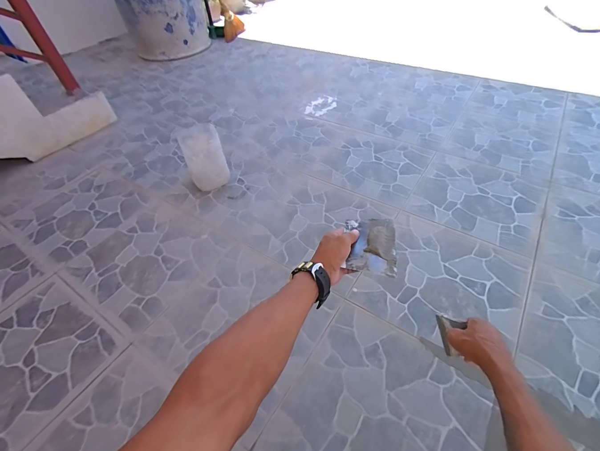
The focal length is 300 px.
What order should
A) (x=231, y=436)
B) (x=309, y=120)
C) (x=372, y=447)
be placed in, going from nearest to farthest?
(x=231, y=436) < (x=372, y=447) < (x=309, y=120)

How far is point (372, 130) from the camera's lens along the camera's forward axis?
4.467ft

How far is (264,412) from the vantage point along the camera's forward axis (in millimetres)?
644

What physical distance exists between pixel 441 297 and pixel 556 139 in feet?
3.187

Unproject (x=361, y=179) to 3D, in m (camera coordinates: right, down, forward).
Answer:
(0.238, -0.179, 1.147)

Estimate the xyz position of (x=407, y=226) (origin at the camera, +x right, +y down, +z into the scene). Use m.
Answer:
(0.352, 0.004, 0.973)

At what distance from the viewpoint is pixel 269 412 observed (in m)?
0.644

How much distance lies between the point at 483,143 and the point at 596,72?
121.9cm

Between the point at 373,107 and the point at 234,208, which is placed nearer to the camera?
the point at 234,208

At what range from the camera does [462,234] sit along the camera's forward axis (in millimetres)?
934

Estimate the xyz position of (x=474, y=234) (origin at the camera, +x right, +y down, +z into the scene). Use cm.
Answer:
(54.9, 2.9, 93.0)

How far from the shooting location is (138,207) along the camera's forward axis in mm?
1091

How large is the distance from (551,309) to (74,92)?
6.736ft

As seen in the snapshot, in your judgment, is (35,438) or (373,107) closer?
(35,438)

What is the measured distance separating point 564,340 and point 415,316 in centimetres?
34.2

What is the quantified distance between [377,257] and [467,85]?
5.071ft

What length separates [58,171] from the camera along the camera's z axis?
4.137ft

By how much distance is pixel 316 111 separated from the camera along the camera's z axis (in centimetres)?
150.8

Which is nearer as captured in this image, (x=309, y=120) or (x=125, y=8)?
(x=309, y=120)

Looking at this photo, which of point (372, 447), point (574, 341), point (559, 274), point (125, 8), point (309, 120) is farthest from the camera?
point (125, 8)

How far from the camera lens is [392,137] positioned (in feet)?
4.318

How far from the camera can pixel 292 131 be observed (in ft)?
4.594

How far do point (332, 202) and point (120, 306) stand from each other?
28.67 inches
